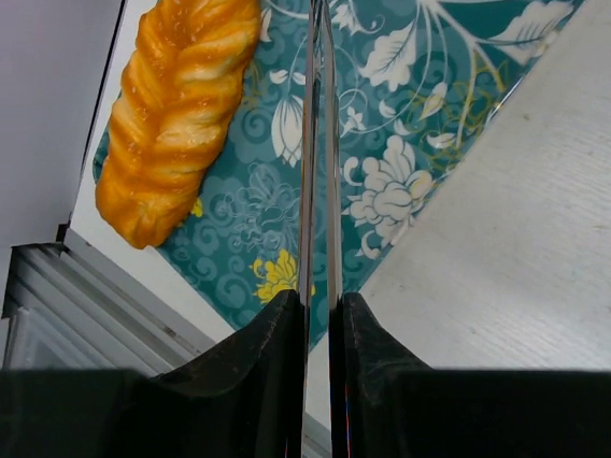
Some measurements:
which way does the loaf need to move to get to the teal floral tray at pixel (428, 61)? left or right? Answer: Right.
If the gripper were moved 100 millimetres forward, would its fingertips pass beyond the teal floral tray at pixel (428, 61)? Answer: No.
